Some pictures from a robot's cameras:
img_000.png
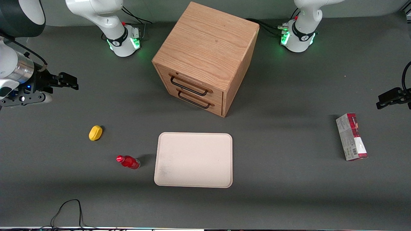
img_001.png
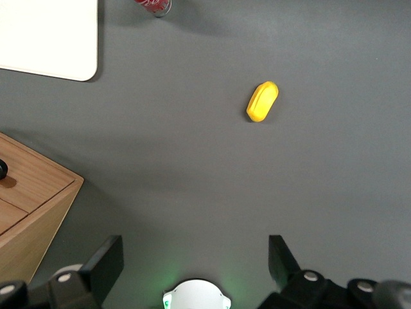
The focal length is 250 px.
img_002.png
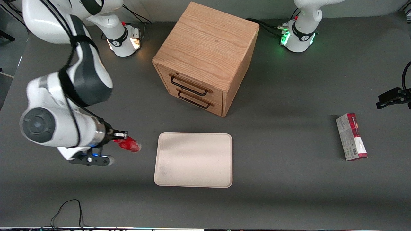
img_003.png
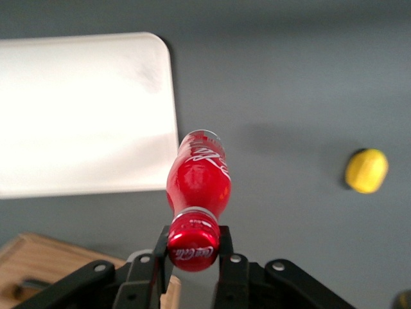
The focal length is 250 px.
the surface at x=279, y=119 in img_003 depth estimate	435mm
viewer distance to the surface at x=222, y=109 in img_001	525mm
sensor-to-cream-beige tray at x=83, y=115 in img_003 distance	426mm
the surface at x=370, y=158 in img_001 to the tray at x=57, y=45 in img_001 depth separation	78mm
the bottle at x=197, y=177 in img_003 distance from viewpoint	172mm
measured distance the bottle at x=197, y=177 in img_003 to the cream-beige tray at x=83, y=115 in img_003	338mm
